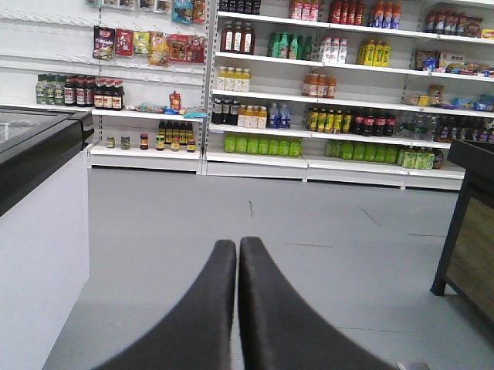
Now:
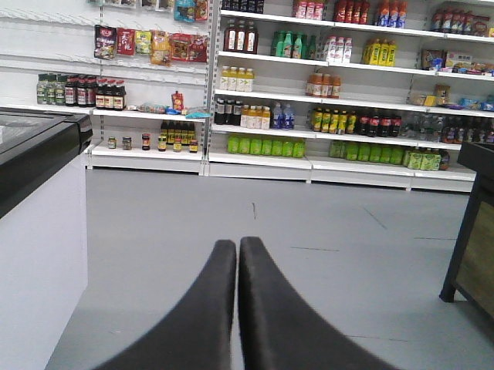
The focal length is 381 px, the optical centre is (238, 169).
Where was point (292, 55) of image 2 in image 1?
[288, 56]
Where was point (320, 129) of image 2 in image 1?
[316, 129]
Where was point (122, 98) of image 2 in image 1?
[120, 98]
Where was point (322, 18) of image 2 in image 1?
[317, 20]
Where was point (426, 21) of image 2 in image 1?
[420, 22]
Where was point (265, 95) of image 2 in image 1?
[262, 95]
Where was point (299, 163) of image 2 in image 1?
[295, 162]
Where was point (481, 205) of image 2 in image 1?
[470, 202]
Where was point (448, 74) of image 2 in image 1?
[441, 74]
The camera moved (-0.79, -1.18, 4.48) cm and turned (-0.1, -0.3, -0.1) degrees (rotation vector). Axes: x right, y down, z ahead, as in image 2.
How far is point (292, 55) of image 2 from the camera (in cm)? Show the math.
Match in image 1: (288, 56)
Lens distortion: small
Corrected for the turn = (288, 56) rotated by (0.1, 0.3, 0.1) degrees = (290, 55)
Shift in x = 290 − 292 = -2 px, too small to triangulate
Estimated depth ≈ 303.7 cm
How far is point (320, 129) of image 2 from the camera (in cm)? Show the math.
Match in image 1: (316, 129)
Lens distortion: small
Corrected for the turn = (316, 129) rotated by (0.1, 0.3, 0.1) degrees = (318, 128)
Shift in x = 318 − 320 = -2 px, too small to triangulate
Estimated depth ≈ 329.9 cm
